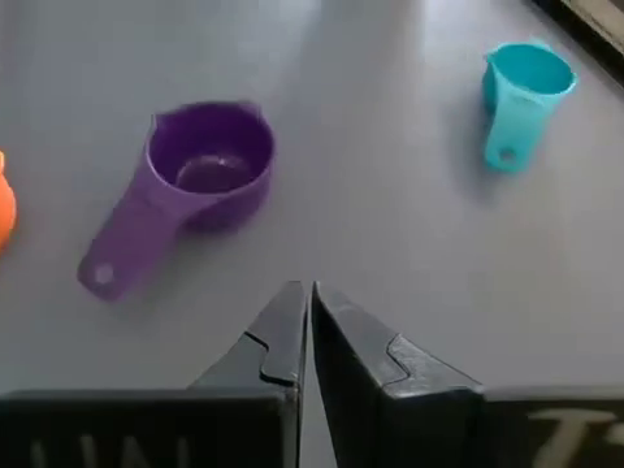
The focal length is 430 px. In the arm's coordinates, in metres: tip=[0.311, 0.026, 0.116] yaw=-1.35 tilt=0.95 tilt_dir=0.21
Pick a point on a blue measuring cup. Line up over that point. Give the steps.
Blue measuring cup: at (529, 78)
Going straight down, the gripper lands at: (295, 409)
Error right in the image ~ 0.195 m
Error up in the image ~ 0.254 m
Image right, in the arm's axes = (cos(yaw), sin(yaw)) = (cos(-1.35), sin(-1.35)) = (0.219, -0.976)
Image up, in the arm's axes = (-sin(yaw), cos(yaw)) = (0.976, 0.219)
Move = error right * image right + error up * image up = 0.195 * (0.219, -0.976) + 0.254 * (0.976, 0.219) = (0.291, -0.135) m
Goal = tip + move = (0.311, 0.026) + (0.291, -0.135) = (0.602, -0.109) m
Length of the move = sqrt(0.291**2 + (-0.135)**2) = 0.321 m
Lined up before moving (within 0.02 m)? 0.321 >= 0.02, so no
